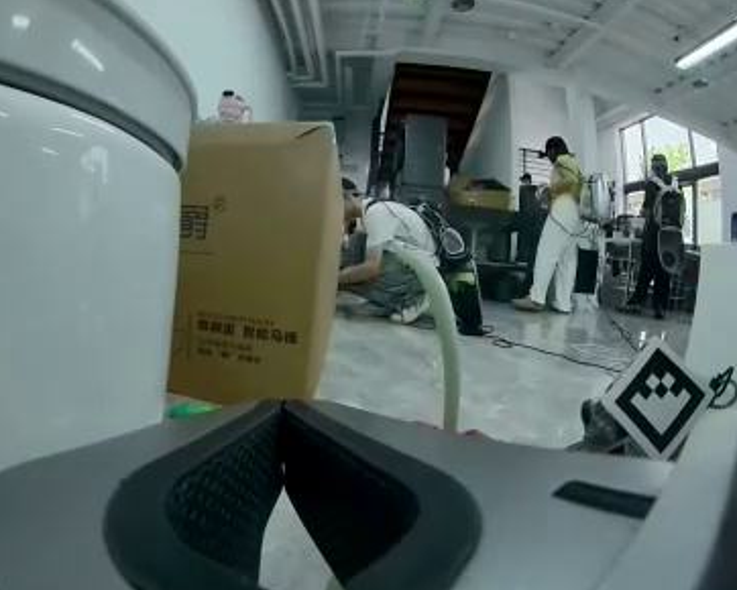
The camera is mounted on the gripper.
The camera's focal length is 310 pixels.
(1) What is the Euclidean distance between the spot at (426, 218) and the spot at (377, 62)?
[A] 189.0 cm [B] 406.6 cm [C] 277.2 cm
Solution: C
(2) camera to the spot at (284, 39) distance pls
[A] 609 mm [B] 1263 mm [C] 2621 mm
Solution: C
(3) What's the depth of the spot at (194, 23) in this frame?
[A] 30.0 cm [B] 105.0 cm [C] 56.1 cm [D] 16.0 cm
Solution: B
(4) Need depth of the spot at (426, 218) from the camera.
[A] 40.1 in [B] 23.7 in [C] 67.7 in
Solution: C
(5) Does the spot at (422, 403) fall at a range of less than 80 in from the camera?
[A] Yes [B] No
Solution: A
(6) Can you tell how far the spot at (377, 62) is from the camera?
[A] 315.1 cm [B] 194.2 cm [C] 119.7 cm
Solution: A
